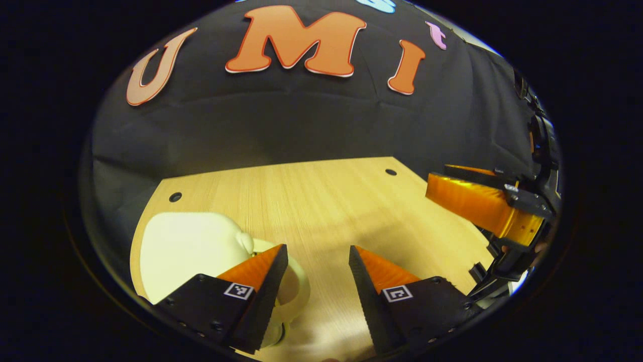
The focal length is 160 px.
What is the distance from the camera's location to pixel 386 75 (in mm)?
332

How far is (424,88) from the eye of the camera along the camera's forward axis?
302mm

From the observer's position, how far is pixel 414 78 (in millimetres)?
298
